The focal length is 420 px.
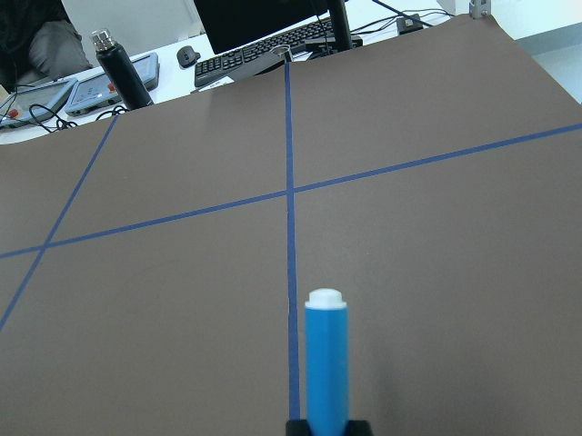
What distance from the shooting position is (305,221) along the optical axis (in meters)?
0.555

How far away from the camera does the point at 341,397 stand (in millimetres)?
200

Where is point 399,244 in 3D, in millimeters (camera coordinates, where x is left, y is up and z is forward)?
(-126, -33, 486)

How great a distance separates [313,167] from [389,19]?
0.614 m

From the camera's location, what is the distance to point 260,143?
2.390 feet

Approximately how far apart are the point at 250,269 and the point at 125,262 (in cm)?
19.0

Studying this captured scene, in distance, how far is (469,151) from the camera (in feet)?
1.892

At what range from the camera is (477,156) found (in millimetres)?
564

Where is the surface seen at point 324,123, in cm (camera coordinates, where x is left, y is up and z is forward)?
(-5.7, 16.0, 72.3)

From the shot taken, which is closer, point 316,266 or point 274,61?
point 316,266

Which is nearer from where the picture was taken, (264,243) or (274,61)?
(264,243)

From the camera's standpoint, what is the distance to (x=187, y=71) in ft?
3.856

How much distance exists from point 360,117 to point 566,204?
346 millimetres

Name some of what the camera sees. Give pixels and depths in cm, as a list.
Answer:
- blue pen [326,364]: 20.2 cm

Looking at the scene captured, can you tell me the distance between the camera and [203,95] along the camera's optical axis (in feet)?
3.065

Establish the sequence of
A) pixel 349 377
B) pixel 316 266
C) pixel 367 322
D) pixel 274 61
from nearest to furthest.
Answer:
pixel 349 377, pixel 367 322, pixel 316 266, pixel 274 61

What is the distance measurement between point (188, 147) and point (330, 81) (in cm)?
30.8

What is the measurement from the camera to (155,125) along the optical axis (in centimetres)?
88.0
